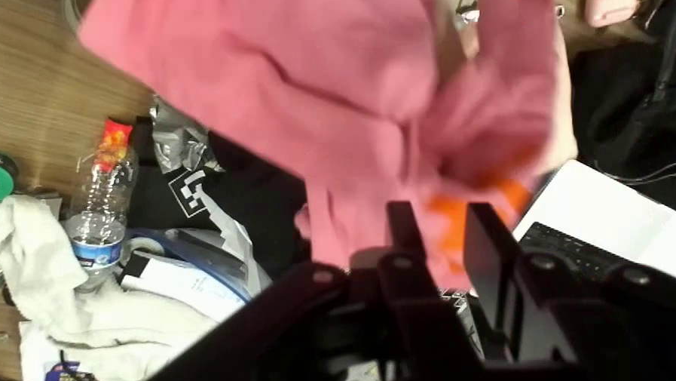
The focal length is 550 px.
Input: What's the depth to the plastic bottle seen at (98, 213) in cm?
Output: 65.1
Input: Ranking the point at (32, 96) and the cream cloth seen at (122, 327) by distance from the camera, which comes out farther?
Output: cream cloth seen at (122, 327)
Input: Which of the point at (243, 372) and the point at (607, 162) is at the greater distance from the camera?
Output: point at (607, 162)
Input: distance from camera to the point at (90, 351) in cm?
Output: 78.4
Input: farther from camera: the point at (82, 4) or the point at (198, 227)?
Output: point at (198, 227)
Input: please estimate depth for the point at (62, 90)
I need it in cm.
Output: 61.2
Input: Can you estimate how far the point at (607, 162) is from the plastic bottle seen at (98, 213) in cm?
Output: 67.7
